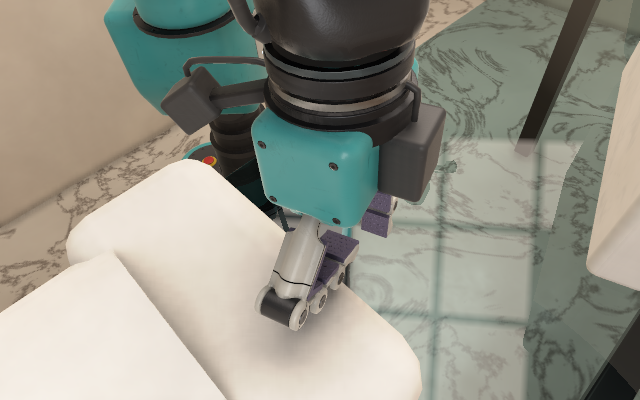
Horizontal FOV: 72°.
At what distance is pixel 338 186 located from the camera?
0.183 metres

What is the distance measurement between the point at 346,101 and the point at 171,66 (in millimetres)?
653

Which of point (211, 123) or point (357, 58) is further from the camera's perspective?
point (211, 123)

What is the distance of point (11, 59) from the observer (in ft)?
4.394

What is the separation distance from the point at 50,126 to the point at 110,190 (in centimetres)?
30.1

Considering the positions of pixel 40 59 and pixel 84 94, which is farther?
pixel 84 94

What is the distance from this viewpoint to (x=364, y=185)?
191 mm

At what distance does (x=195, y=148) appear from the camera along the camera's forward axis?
57.20 inches

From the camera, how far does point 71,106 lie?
154.5 cm

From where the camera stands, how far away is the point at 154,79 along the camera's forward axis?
762 mm

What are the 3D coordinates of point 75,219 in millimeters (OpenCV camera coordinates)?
(-895, 71, 1607)

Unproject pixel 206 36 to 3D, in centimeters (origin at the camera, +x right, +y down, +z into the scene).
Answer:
(-18.0, -25.9, 69.5)

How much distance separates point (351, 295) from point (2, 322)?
0.211 m

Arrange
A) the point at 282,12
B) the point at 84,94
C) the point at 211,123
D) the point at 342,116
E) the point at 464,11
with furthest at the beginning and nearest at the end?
1. the point at 464,11
2. the point at 84,94
3. the point at 211,123
4. the point at 342,116
5. the point at 282,12

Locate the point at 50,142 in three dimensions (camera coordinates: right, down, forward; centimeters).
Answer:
(-95.9, -20.5, 156.2)

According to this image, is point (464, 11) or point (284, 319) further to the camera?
point (464, 11)

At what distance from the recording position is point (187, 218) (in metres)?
0.306

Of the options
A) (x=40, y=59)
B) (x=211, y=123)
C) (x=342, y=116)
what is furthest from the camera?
(x=40, y=59)

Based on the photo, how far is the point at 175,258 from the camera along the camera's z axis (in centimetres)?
28.6

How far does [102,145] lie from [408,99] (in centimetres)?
177.2

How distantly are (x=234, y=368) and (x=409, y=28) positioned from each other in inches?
7.51

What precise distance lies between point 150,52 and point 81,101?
3.348 feet

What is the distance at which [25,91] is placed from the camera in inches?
55.72
